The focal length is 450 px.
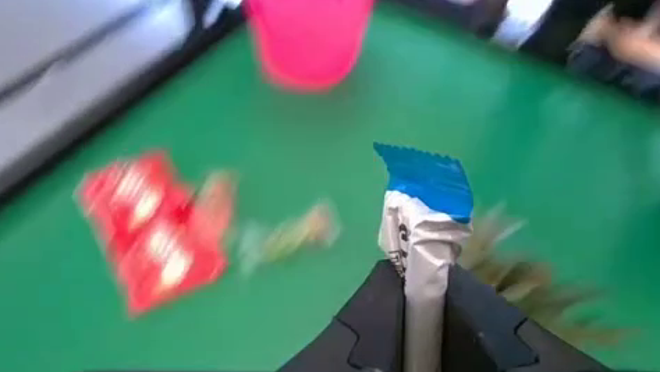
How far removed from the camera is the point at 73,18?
200.5 centimetres

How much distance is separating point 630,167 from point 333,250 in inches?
13.51

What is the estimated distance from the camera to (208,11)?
1.906ft

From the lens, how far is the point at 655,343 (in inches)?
13.62

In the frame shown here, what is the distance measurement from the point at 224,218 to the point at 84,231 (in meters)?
0.115

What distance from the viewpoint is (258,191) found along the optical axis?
421mm

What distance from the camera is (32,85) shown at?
1.720m

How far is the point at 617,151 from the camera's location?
486mm

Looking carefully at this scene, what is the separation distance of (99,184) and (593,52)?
0.596 m

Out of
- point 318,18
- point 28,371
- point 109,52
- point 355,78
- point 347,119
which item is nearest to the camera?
point 28,371

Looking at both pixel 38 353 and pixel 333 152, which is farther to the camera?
pixel 333 152

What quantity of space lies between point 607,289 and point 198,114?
0.426m

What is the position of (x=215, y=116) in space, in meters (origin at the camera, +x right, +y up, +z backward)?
(-0.119, 0.072, -0.480)

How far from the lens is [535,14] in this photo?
1.942ft

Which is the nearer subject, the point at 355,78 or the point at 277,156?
the point at 277,156

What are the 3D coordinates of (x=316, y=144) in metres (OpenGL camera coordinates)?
(-0.013, 0.042, -0.464)

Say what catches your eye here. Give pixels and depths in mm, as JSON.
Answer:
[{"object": "white-and-blue candy packet", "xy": [423, 229], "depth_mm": 89}]

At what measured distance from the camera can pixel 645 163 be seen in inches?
18.72
